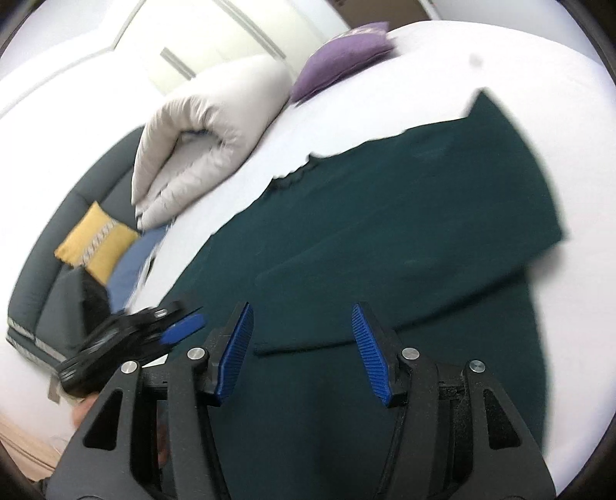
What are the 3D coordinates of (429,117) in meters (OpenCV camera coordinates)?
(0.177, -0.192, 0.258)

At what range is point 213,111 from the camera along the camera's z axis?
60.9 cm

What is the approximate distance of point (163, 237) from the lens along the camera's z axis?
3.178ft

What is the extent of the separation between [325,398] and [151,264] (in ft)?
3.22

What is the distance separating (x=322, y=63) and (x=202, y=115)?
0.44 m

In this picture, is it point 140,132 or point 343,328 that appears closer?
point 343,328

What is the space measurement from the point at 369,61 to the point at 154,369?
2.832 feet

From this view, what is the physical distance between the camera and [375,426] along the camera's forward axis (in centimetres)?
11.2

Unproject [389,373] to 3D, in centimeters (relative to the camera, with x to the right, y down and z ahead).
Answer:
(2.9, 3.9, 6.9)

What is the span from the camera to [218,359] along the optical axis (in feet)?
0.24

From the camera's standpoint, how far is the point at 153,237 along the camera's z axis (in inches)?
38.13

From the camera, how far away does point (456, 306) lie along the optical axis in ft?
0.40

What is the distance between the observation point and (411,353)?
0.07 m

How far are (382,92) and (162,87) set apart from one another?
2.48m

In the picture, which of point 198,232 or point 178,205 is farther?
point 178,205

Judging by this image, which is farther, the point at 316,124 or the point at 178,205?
the point at 178,205

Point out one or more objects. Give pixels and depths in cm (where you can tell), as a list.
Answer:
- yellow cushion (96,242): 98.1 cm
- blue pillow (130,265): 87.1 cm
- rolled beige duvet (200,130)
- sweater (346,423): 12.4 cm
- grey headboard (57,277)

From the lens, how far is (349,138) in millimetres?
365
